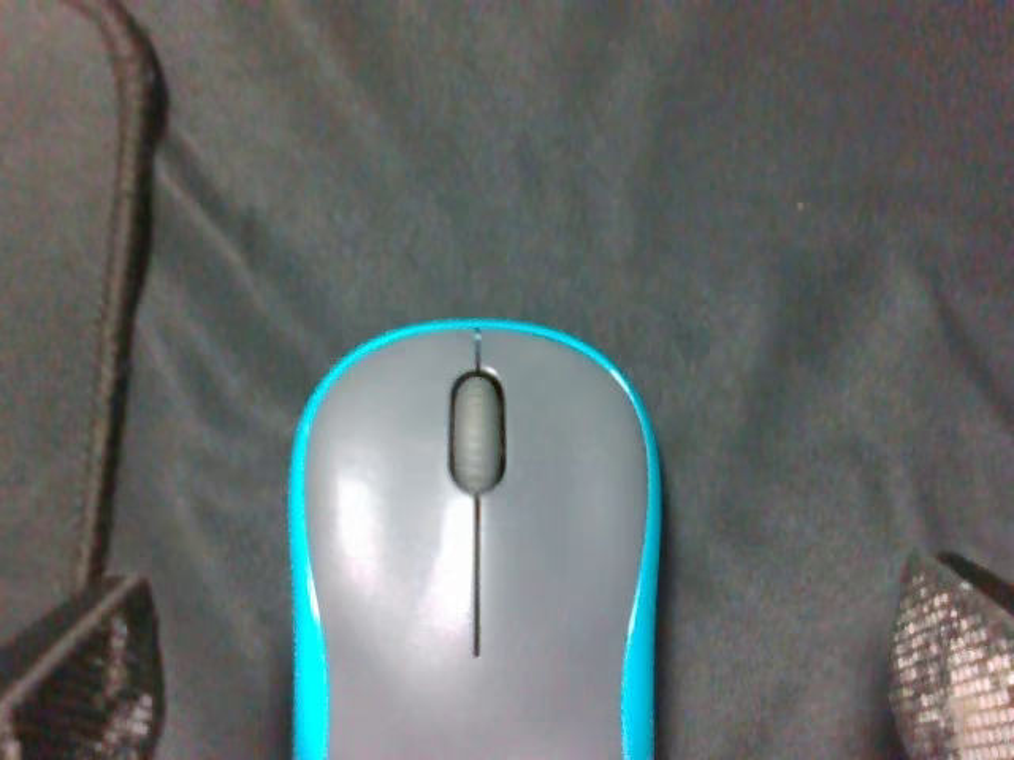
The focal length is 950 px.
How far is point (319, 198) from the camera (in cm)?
16.5
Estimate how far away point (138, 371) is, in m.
0.160
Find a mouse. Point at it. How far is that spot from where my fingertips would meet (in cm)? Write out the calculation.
Where the fingertips would meet: pixel (540, 629), depth ≈ 12.0 cm
Mouse: pixel (477, 482), depth ≈ 13.6 cm
Forward = object depth − fingertip depth = 13.6 − 12.0 = 1.6 cm
Right of the fingertips ≈ -0.8 cm
Down from the fingertips ≈ -1.7 cm
Distance = √(forward² + right² + down²) = √(1.6² + (-0.8)² + (-1.7)²) = 2.5 cm
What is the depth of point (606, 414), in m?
0.149
